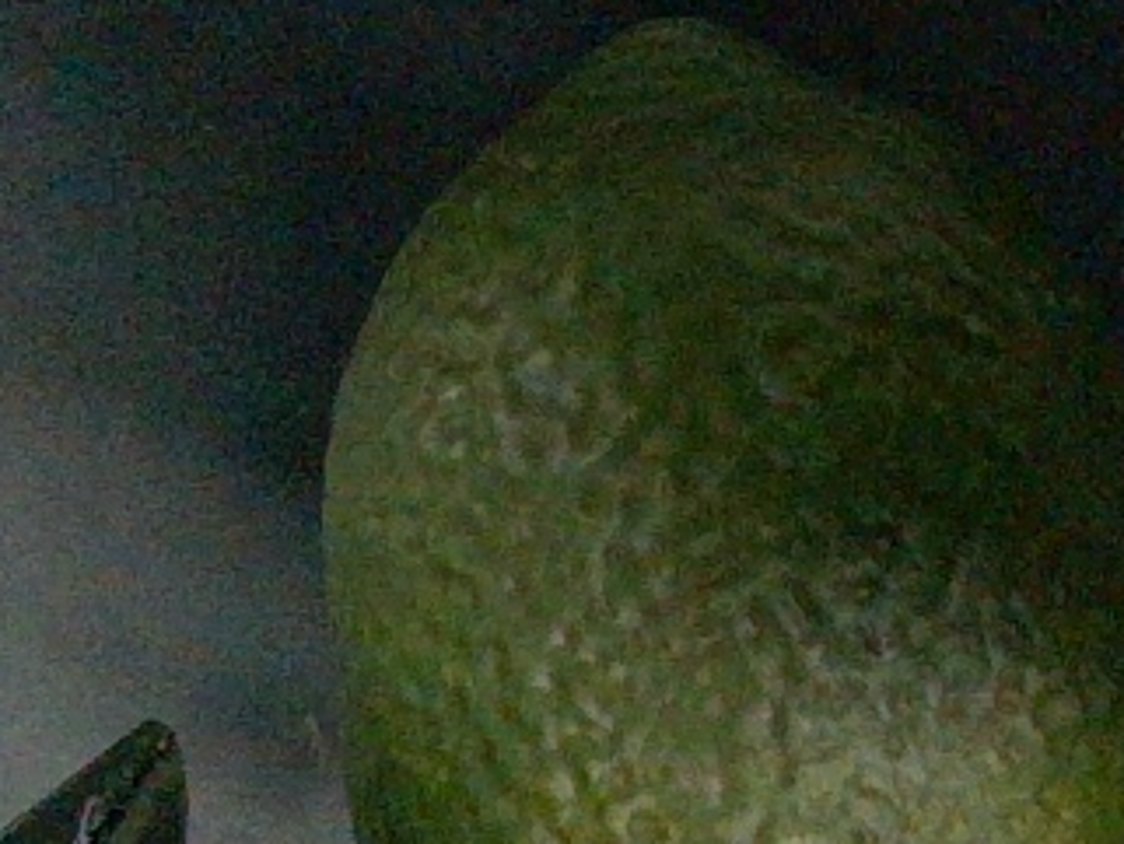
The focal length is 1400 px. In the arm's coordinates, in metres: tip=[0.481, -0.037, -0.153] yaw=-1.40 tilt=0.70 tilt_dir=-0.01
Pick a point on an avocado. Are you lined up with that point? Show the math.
Avocado: pixel (747, 628)
Where the gripper would land if lowered vertically: (751, 784)
Error right in the picture ≈ -0.006 m
Error up in the picture ≈ 0.010 m
Picture right, in the arm's axes = (cos(yaw), sin(yaw)) = (cos(-1.40), sin(-1.40)) = (0.170, -0.985)
Picture up, in the arm's axes = (-sin(yaw), cos(yaw)) = (0.985, 0.170)
Move = error right · picture right + error up · picture up = -0.006 · (0.170, -0.985) + 0.010 · (0.985, 0.170) = (0.009, 0.008) m
Goal = tip + move = (0.481, -0.037) + (0.009, 0.008) = (0.490, -0.029) m
Distance to move = √(0.009² + 0.008²) = 0.012 m
Lined up (within 0.02 m)? 0.012 < 0.02, so yes
